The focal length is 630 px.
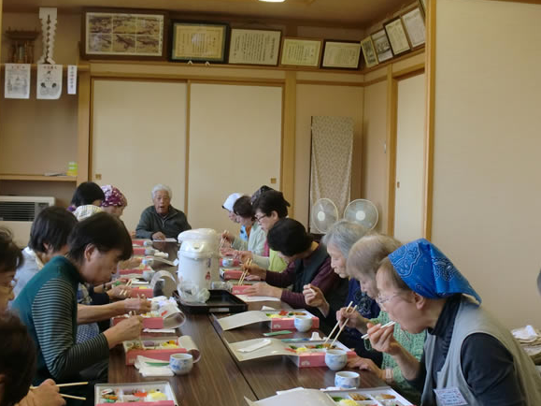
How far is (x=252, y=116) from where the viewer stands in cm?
698

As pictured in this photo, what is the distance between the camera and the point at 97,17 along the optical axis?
6.45m

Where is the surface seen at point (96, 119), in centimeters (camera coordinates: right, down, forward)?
(-185, -89, 665)

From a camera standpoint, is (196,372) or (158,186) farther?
(158,186)

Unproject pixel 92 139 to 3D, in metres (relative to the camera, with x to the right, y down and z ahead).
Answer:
(-1.89, -0.67, 6.66)

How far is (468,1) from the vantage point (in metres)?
4.41

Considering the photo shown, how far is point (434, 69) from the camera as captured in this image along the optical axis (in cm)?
438

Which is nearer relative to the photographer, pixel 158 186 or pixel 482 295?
pixel 482 295

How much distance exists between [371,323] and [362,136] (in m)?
5.09

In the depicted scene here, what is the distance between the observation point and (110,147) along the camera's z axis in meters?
6.69

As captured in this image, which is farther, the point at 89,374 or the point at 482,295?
the point at 482,295

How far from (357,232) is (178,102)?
454 cm

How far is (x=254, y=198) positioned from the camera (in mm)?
4668

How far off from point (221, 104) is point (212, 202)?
42.5 inches

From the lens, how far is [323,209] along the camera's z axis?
259 inches

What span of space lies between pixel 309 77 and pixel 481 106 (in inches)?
115

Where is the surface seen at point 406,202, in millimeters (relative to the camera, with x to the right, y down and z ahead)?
(1339, -6, 6298)

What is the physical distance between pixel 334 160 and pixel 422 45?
1762mm

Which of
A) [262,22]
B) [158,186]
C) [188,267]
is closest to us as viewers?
[188,267]

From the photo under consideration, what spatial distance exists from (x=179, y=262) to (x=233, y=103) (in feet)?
13.4

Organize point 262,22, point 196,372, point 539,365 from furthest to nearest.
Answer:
point 262,22 → point 539,365 → point 196,372

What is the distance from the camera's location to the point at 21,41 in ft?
21.1

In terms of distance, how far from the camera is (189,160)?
687 centimetres
